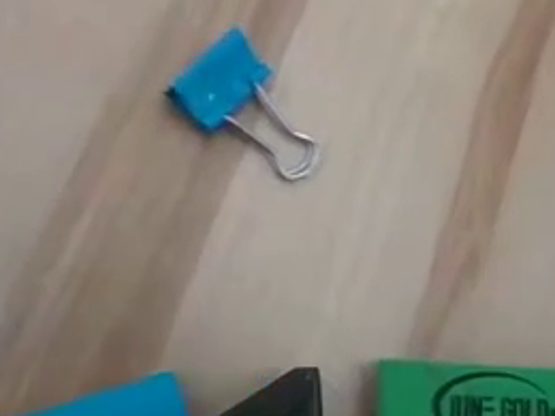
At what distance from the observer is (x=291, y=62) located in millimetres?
125

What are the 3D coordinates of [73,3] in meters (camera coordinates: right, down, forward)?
(-0.031, -0.031, 0.119)

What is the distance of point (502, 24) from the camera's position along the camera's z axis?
0.137 meters

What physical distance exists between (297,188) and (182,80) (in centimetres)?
2.5

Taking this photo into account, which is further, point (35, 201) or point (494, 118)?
point (494, 118)

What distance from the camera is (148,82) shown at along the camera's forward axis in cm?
11.9

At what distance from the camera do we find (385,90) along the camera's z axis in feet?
0.418

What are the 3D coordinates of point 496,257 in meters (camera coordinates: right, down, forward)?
(0.041, 0.009, 0.124)

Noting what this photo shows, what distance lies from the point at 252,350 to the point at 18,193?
1.62 inches

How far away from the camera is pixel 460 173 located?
127 millimetres

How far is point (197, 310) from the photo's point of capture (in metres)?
0.111

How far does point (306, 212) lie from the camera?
0.119m

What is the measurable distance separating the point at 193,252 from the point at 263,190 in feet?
0.051

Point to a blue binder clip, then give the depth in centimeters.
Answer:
[240,94], 11.9 centimeters

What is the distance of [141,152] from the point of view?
0.115m
